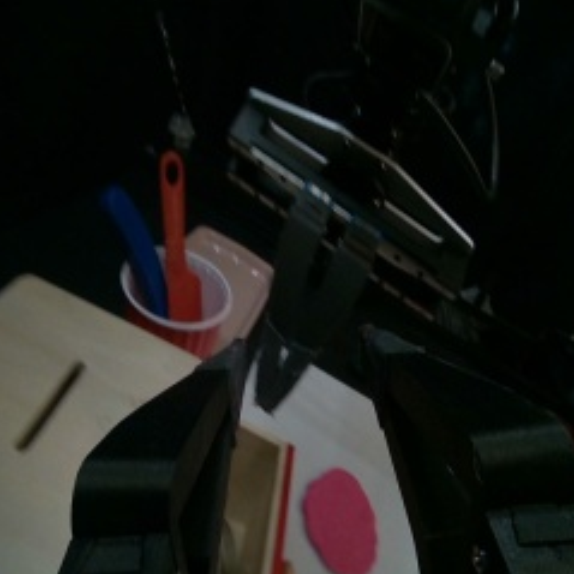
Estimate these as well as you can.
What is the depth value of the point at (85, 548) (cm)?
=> 6.9 centimeters
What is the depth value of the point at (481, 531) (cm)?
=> 7.0 centimeters
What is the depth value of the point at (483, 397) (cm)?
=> 8.6 centimeters
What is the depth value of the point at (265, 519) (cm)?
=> 24.8 centimeters
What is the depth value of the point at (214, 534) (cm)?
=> 10.2 centimeters
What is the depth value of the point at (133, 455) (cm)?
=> 7.5 centimeters
